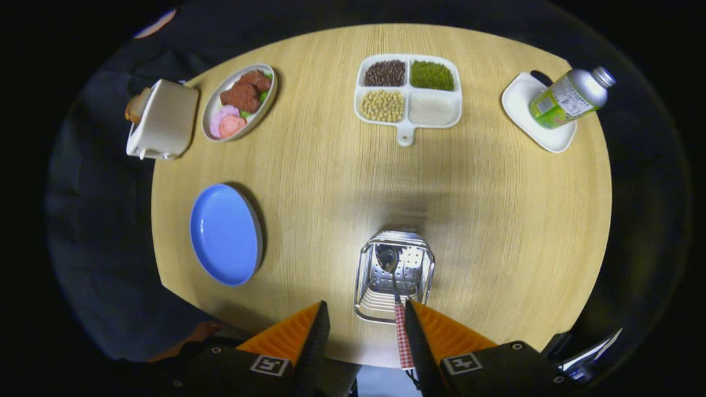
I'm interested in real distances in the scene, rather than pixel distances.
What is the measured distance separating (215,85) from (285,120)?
0.321m

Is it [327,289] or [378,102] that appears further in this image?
[327,289]

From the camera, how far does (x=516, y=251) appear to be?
9.50 inches

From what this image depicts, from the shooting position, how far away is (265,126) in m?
0.362

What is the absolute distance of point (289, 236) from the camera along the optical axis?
0.341 meters

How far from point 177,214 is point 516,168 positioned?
718 mm

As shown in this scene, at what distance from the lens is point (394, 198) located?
0.966 feet

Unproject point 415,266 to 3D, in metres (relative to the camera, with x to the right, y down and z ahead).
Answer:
(0.083, 0.103, 0.276)

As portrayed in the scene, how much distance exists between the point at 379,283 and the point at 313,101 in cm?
34.2

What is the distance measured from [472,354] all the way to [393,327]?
28.8cm

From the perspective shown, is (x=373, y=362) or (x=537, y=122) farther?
(x=373, y=362)

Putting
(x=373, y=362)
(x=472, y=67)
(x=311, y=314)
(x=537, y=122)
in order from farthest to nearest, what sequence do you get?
(x=373, y=362)
(x=472, y=67)
(x=537, y=122)
(x=311, y=314)

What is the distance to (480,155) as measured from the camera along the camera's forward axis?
0.854 feet

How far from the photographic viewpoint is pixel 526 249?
0.776 ft

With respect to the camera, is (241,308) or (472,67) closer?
(472,67)

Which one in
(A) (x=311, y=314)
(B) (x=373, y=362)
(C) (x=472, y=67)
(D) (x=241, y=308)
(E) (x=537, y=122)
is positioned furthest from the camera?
(D) (x=241, y=308)

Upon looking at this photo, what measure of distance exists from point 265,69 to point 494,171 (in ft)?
1.516

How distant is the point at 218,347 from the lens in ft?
0.199

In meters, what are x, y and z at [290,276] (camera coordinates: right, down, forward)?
(-0.107, 0.147, 0.341)

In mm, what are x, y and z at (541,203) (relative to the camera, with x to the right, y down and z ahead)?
(266, 1, 231)

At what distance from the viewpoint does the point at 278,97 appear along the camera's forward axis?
1.180 ft

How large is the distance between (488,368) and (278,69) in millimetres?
536

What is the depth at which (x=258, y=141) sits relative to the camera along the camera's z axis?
0.365 m
